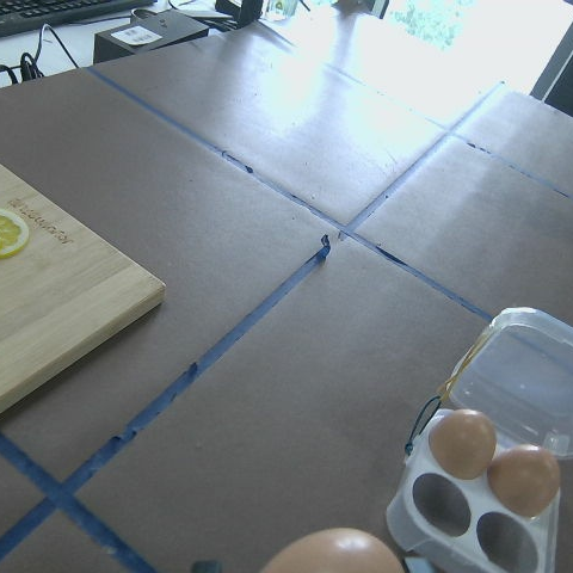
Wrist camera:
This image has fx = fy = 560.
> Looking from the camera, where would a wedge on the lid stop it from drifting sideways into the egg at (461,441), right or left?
Left.
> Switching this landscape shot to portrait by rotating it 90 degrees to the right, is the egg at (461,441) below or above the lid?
Above.
